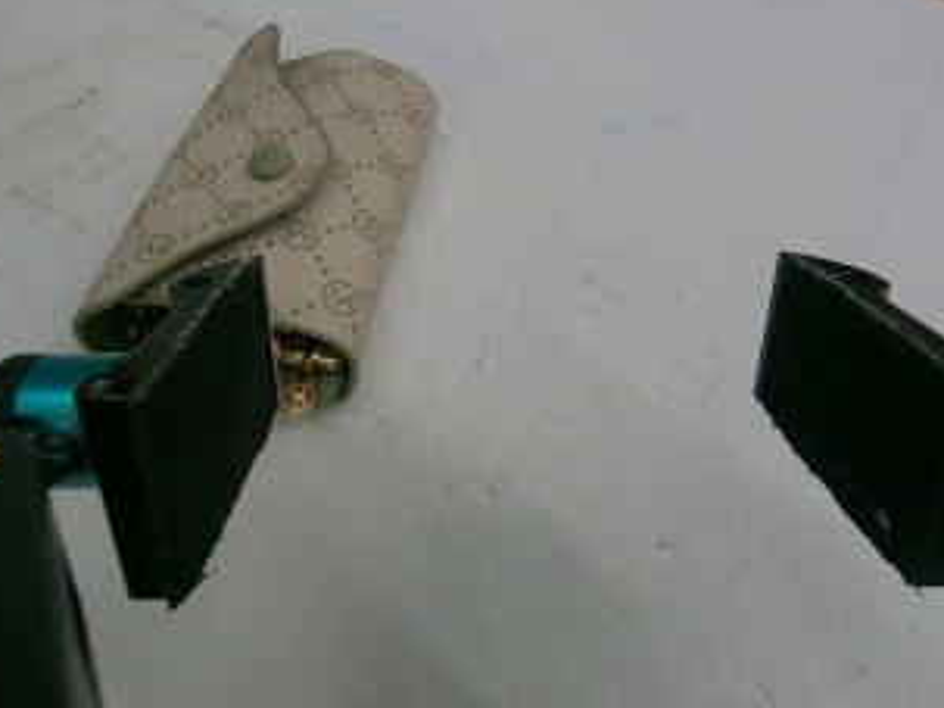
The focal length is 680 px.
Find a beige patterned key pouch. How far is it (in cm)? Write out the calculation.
Location: (288, 176)
Endpoints: (155, 178), (390, 253)
Apparent span = sqrt((390 - 155)^2 + (253 - 178)^2) = 247 px
Physical span ≈ 5.8 cm
Distance = focal length * physical span / apparent span = 680 * 5.8 / 247 = 16.0 cm
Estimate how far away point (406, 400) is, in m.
0.159
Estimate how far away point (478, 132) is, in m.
0.222
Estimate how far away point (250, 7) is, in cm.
25.7
